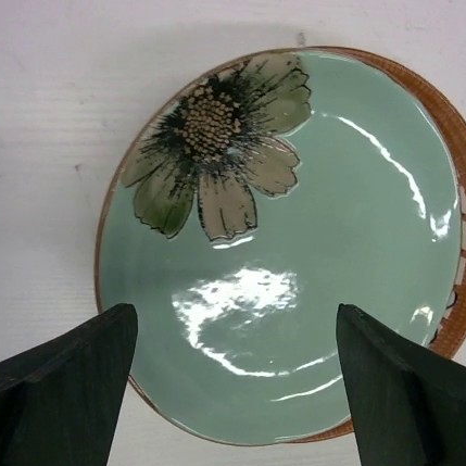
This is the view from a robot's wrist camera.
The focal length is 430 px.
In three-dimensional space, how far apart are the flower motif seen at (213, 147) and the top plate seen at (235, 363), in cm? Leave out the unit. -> 10.9
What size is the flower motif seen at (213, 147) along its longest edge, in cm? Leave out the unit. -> 9.7
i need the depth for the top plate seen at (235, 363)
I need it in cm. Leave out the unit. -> 22.3
